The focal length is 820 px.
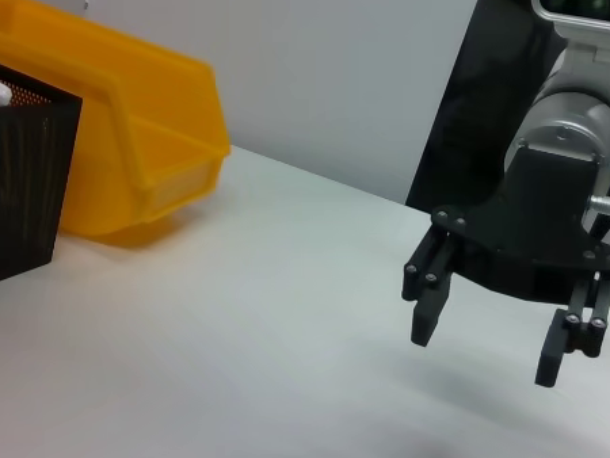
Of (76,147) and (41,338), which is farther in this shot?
(76,147)

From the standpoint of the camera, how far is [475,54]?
229.2 centimetres

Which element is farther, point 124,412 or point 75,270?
point 75,270

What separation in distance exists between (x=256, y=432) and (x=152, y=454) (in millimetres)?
60

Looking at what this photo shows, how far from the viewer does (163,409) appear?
1.372 feet

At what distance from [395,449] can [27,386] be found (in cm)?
19.1

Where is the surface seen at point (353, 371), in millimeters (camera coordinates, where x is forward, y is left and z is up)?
(509, -29, -87)

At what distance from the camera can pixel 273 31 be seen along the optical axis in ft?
2.866

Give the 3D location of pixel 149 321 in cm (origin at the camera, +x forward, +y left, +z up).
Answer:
(49.3, 9.2, -5.5)

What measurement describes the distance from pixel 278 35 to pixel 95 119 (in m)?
0.390

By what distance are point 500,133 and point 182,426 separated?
79.66 inches

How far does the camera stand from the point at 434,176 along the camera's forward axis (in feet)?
7.396

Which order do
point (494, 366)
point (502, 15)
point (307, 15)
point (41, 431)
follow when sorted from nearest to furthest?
point (41, 431), point (494, 366), point (307, 15), point (502, 15)

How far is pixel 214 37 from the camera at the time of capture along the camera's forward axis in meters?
0.884

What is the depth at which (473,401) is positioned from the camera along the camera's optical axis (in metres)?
0.518

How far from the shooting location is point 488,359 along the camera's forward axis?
0.579 metres

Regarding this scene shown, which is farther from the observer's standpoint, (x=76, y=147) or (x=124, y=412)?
(x=76, y=147)

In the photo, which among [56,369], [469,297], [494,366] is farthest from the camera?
[469,297]

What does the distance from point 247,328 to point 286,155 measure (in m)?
0.425

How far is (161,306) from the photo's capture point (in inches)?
20.21

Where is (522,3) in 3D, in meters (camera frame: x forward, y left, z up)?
(2.245, -0.591, 0.615)

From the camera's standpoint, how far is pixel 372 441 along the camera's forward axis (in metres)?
0.447

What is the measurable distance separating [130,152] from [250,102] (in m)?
0.395
